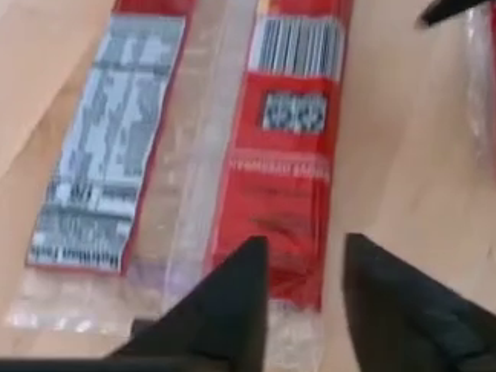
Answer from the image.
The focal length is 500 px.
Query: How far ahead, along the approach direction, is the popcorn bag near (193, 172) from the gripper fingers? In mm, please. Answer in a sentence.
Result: In the pointing direction, the distance still to close between the jaws and the popcorn bag near (193, 172) is 73 mm.
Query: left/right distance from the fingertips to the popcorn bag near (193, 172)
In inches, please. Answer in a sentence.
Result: The side-to-side move that centers the gripper on the popcorn bag near (193, 172) is 1.4 in left.
